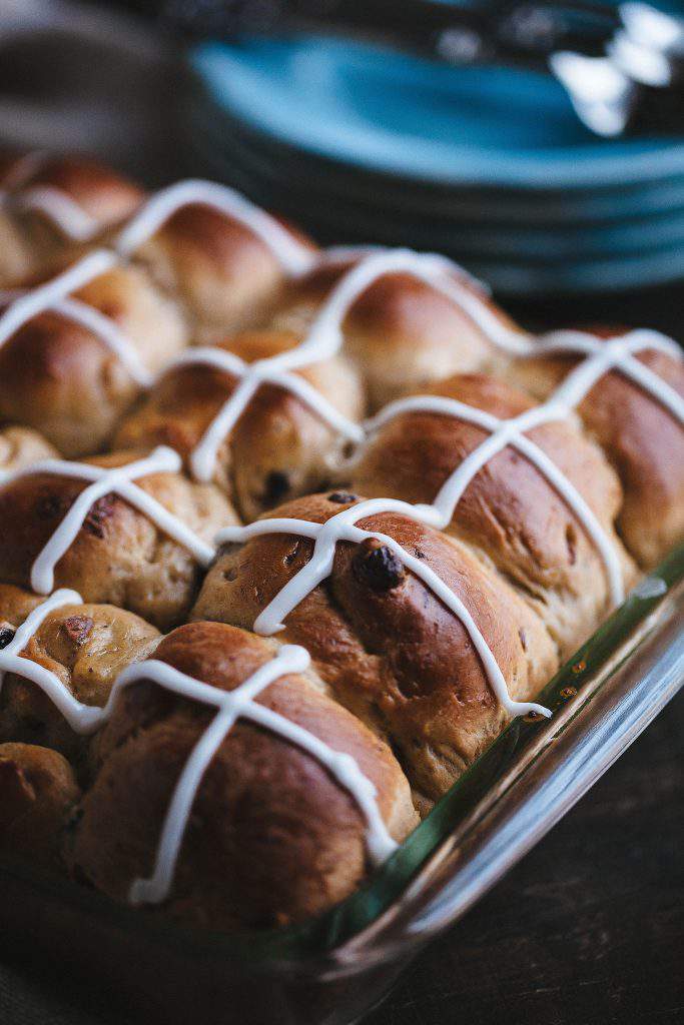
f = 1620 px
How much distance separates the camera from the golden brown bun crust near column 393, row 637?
318 mm
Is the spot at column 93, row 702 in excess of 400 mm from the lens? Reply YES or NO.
NO
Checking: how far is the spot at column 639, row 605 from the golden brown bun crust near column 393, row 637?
68 mm
